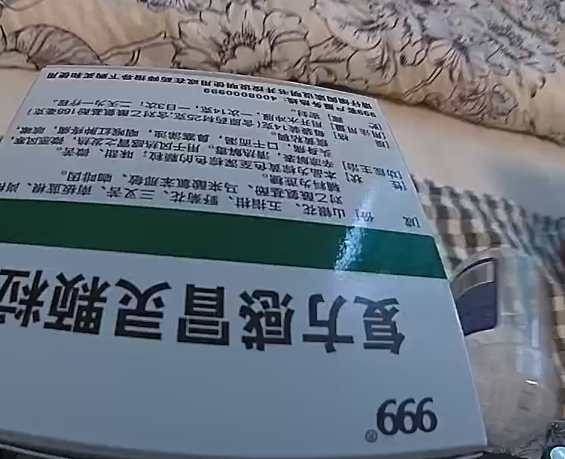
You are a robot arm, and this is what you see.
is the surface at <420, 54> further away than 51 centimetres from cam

No

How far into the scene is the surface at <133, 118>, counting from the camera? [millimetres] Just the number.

74

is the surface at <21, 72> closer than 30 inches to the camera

Yes

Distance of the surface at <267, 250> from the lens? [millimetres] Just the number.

62

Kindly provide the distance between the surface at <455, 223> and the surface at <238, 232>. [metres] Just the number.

0.280

